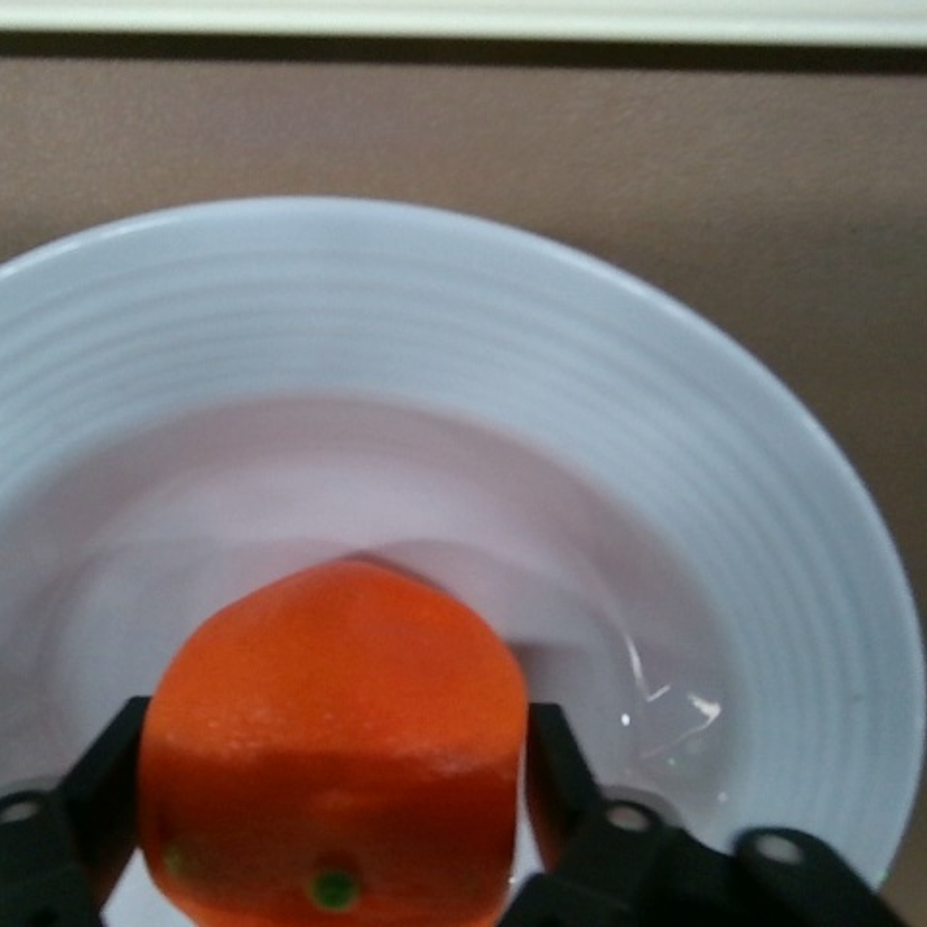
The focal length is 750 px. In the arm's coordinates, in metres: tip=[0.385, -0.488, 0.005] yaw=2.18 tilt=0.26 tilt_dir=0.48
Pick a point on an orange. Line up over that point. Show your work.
Orange: pixel (333, 742)
Going straight down, the gripper lands at: (349, 725)
Gap right in the image ~ 0.003 m
Gap up in the image ~ 0.034 m (as if seen from straight overhead; perspective puts the point's pixel below the landing spot)
Image right, in the arm's axes = (cos(yaw), sin(yaw)) = (cos(2.18), sin(2.18)) = (-0.572, 0.820)
Image up, in the arm's axes = (-sin(yaw), cos(yaw)) = (-0.820, -0.572)
Move = gap right * image right + gap up * image up = 0.003 * (-0.572, 0.820) + 0.034 * (-0.820, -0.572) = (-0.030, -0.017) m
New position = tip + move = (0.385, -0.488) + (-0.030, -0.017) = (0.355, -0.505) m
Length of the move = sqrt((-0.030)**2 + (-0.017)**2) = 0.034 m
Lined up before the move (within 0.02 m)? 0.034 >= 0.02, so no
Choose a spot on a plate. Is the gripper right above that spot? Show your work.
Plate: pixel (58, 387)
Going straight down, the gripper lands at: (349, 725)
Gap right in the image ~ -0.041 m
Gap up in the image ~ 0.087 m
Image right, in the arm's axes = (cos(yaw), sin(yaw)) = (cos(2.18), sin(2.18)) = (-0.572, 0.820)
Image up, in the arm's axes = (-sin(yaw), cos(yaw)) = (-0.820, -0.572)
Move = gap right * image right + gap up * image up = -0.041 * (-0.572, 0.820) + 0.087 * (-0.820, -0.572) = (-0.048, -0.083) m
New position = tip + move = (0.385, -0.488) + (-0.048, -0.083) = (0.337, -0.571) m
Length of the move = sqrt((-0.048)**2 + (-0.083)**2) = 0.096 m
Lined up (within 0.02 m)? 0.096 >= 0.02, so no
